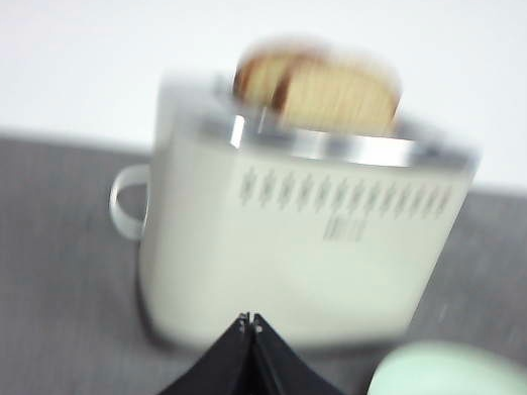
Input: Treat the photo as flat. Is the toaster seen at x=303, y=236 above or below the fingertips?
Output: In the photo, the toaster seen at x=303, y=236 is above the fingertips.
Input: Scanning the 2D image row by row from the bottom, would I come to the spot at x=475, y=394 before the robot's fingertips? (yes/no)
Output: Yes.
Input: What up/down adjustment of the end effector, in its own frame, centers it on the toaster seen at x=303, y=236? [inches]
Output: Go 1.6 inches down.
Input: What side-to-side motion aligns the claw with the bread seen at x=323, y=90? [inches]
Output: Roughly 2.1 inches to the right.
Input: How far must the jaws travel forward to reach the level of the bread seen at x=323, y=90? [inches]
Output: Estimated 9.2 inches.
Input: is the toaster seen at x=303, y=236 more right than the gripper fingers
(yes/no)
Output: yes
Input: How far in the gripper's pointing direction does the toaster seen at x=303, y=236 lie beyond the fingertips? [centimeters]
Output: Around 18.9 centimeters forward.
